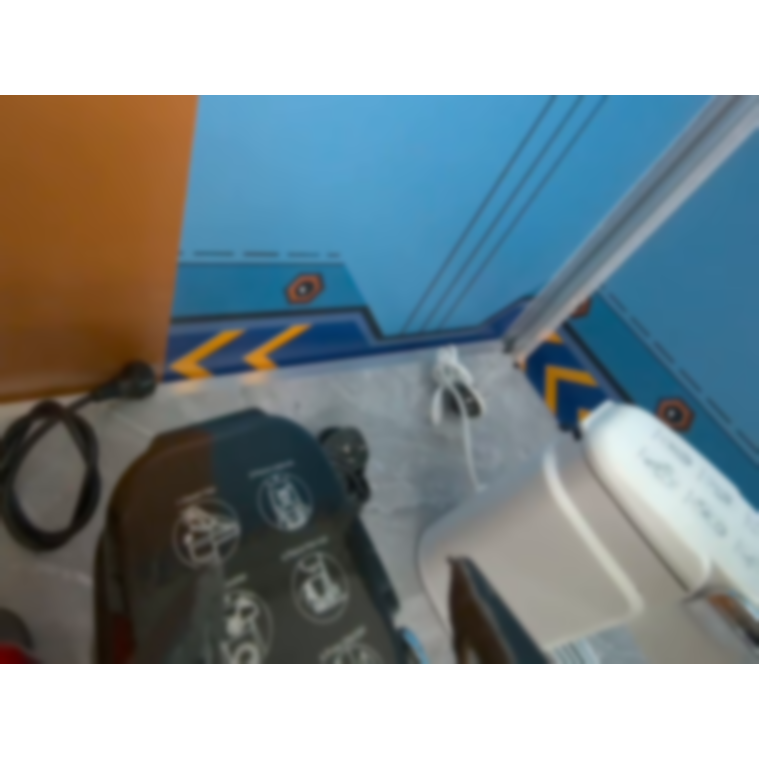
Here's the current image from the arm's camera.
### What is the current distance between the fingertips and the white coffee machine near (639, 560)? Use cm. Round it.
It measures 28 cm.

